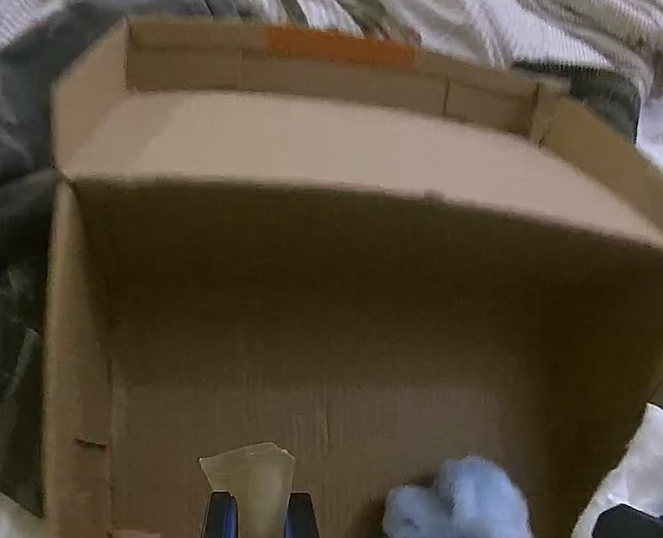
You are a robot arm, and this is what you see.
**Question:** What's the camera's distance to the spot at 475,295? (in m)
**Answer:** Around 0.290 meters.

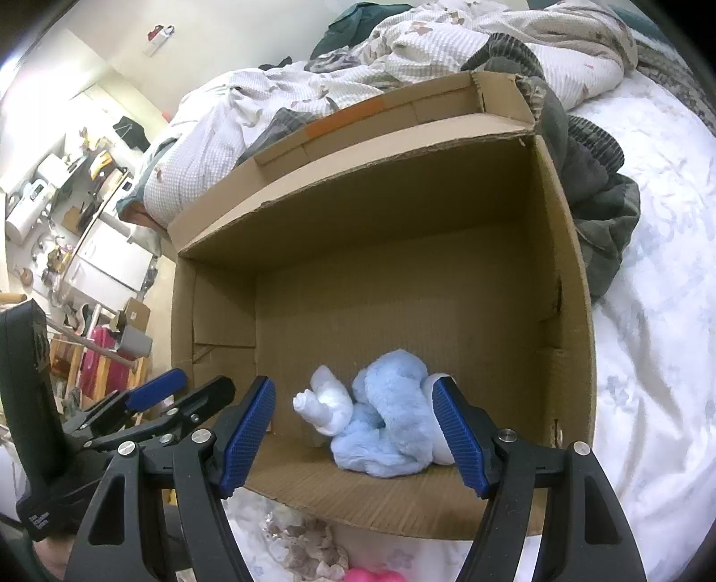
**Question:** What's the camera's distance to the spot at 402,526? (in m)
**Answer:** Around 0.102 meters.

